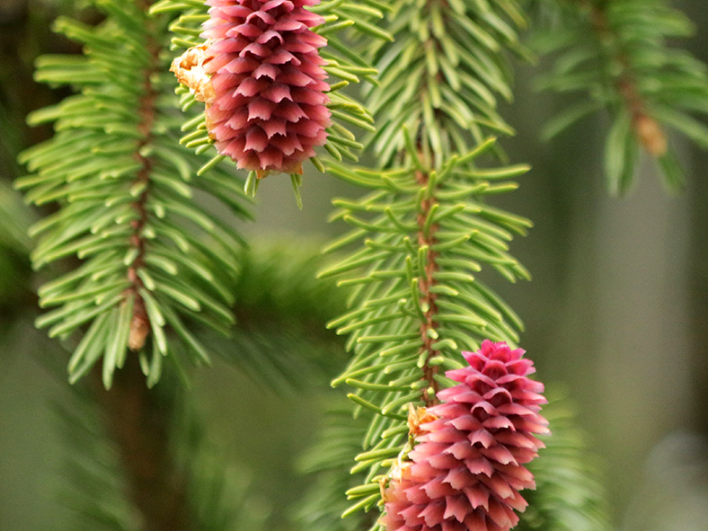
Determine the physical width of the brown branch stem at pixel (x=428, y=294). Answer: Approximately 0.1 inches.
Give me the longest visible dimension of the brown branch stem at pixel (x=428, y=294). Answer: Approximately 1.7 inches.
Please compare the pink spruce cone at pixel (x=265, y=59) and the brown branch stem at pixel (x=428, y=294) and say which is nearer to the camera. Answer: The pink spruce cone.
